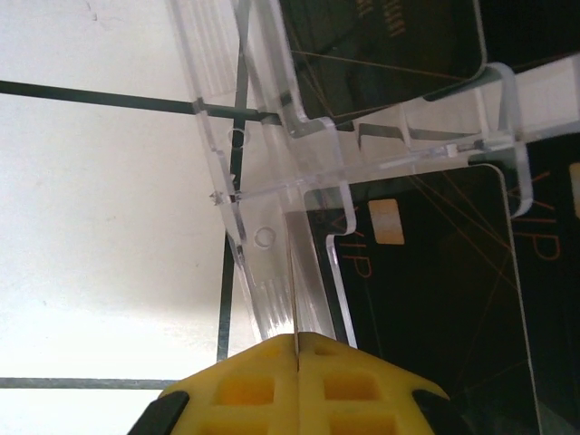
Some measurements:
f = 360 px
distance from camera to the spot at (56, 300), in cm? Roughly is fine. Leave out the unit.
12
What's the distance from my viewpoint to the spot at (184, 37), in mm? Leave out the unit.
119
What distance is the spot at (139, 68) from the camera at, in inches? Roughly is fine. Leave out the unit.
5
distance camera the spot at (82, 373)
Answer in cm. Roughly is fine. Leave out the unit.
13
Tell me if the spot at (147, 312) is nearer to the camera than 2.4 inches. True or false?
False
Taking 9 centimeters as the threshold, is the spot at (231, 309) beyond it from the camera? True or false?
True
